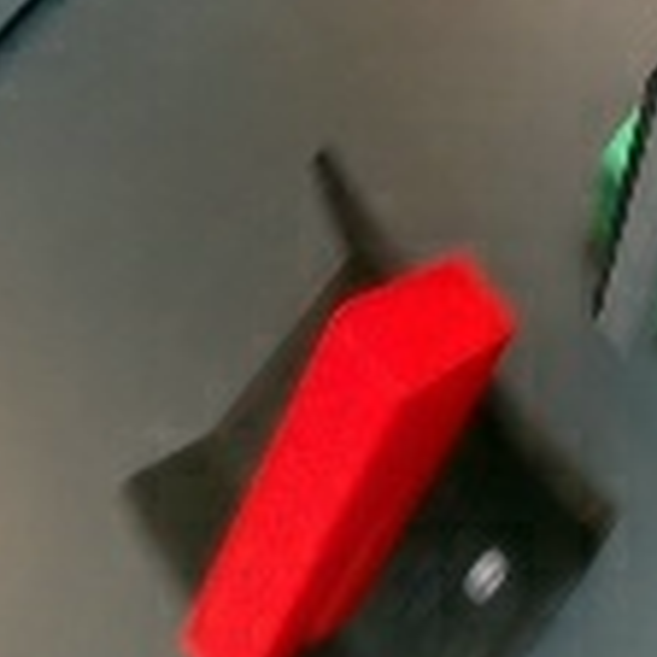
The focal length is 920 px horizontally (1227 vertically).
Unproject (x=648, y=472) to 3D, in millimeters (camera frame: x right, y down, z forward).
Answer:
(111, 37, 315)

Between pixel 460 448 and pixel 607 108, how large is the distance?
0.116m

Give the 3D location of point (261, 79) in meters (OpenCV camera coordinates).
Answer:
(-0.028, -0.078, 0.376)

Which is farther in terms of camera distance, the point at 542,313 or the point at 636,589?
the point at 542,313

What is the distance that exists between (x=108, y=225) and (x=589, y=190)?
19.1 centimetres

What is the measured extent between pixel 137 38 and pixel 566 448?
0.219 metres

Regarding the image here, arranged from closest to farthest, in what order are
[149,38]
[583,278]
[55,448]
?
[583,278] → [55,448] → [149,38]

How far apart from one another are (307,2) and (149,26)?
0.228 feet

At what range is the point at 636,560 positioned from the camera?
31.0cm

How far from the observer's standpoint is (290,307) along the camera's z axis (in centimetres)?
35.2

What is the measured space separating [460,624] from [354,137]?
0.146 m

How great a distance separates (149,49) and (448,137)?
0.434ft

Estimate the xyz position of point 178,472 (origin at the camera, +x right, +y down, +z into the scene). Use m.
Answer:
(-0.051, 0.037, 0.323)

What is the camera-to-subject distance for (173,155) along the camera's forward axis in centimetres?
37.6

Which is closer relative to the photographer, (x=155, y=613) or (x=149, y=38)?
(x=155, y=613)

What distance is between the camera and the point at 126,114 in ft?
1.262

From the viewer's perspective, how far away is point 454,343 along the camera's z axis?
9.51 inches

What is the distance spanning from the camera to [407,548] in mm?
318

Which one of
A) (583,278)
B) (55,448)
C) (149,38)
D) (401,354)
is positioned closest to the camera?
(401,354)

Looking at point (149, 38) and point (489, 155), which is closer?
point (489, 155)

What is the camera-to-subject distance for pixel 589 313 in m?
0.330

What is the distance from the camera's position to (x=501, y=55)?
35.9 centimetres

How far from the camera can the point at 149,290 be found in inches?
14.37
